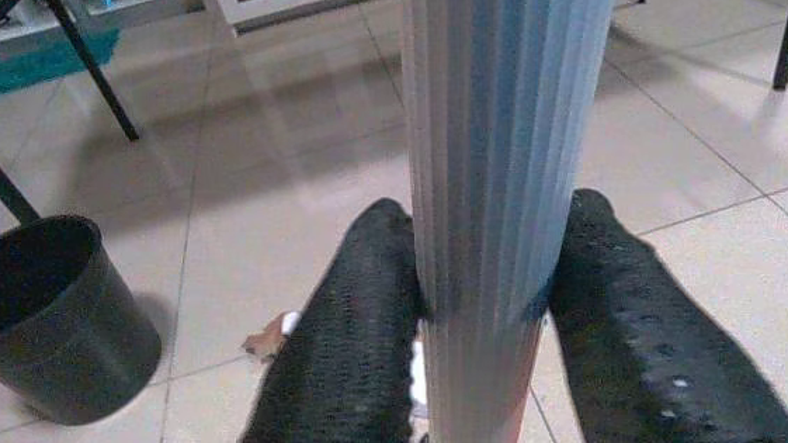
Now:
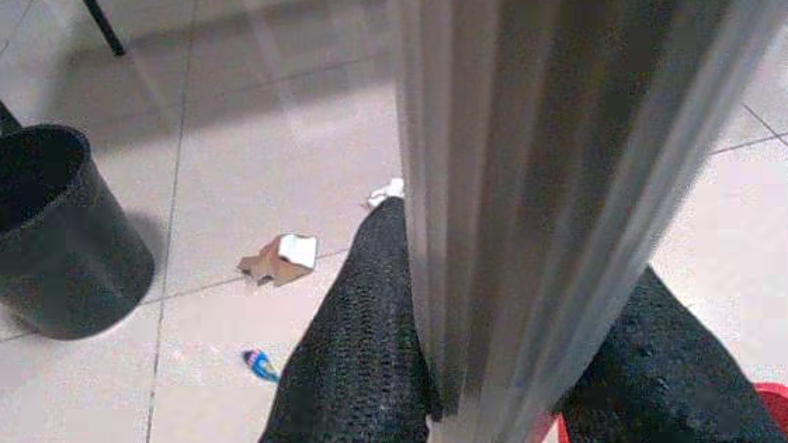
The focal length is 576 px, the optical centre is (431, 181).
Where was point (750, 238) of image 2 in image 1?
[745, 299]
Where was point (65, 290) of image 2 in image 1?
[75, 375]
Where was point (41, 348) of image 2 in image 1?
[50, 434]
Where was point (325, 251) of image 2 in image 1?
hidden
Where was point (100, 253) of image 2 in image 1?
[110, 337]
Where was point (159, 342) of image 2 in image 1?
[166, 424]
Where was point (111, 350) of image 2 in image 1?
[119, 434]
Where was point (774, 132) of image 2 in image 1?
[762, 192]
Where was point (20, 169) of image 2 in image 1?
[36, 257]
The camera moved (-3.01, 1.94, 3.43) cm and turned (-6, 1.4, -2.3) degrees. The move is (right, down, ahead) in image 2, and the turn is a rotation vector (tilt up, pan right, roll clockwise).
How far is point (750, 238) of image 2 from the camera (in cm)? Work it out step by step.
In image 1: (745, 299)
Lens distortion: small
With the camera's turn undone = (745, 299) rotated by (6, -1.4, 2.3) degrees = (718, 248)
Shift in x = 718 - 750 = -32 px
Pixels from centre = 718 - 431 = 287 px
Depth = (focal length * move right - pixels from centre * move ahead) / shift = (576 * (-3.01) - 287 * 3.43) / (-32) = (-1733.76 - 984.41) / (-32) = -2718.17 / (-32) = 84.9 cm
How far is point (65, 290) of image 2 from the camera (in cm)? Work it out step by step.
In image 1: (75, 375)
Lens distortion: small
With the camera's turn undone = (75, 375) rotated by (6, -1.4, 2.3) degrees = (59, 298)
Shift in y = 298 - 290 = 8 px, too small to triangulate
Estimated depth: about 80.0 cm
